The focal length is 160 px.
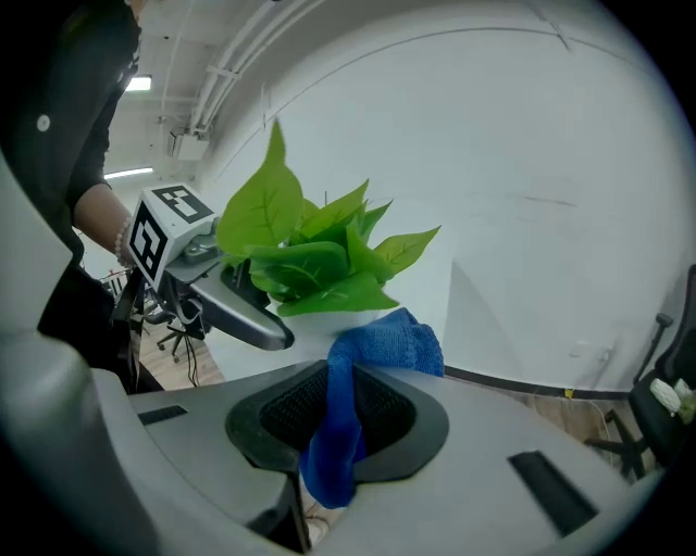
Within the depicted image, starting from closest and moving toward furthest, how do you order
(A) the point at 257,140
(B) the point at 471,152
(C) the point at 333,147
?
(B) the point at 471,152, (C) the point at 333,147, (A) the point at 257,140

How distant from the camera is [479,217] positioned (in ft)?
1.989

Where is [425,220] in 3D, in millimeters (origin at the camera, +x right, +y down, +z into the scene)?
(396, -310, 760)

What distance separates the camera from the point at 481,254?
2.129 ft

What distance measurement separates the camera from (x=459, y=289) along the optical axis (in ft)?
2.495

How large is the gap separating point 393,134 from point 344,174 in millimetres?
376

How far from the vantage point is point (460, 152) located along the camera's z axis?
548 millimetres

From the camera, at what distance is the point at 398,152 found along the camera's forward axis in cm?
70.9

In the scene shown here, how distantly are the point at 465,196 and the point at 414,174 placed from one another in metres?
0.271

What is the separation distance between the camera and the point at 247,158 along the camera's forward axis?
1.520m

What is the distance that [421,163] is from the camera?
671 mm

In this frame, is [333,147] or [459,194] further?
[333,147]

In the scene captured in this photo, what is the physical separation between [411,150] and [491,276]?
28.98 inches

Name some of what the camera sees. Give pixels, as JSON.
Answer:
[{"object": "blue cloth", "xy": [364, 359]}]

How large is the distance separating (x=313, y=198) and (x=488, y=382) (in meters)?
1.836

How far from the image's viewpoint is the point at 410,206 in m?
0.781

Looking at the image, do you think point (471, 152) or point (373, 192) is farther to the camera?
point (373, 192)

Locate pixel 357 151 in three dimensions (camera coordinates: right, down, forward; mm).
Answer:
(58, -779, 829)
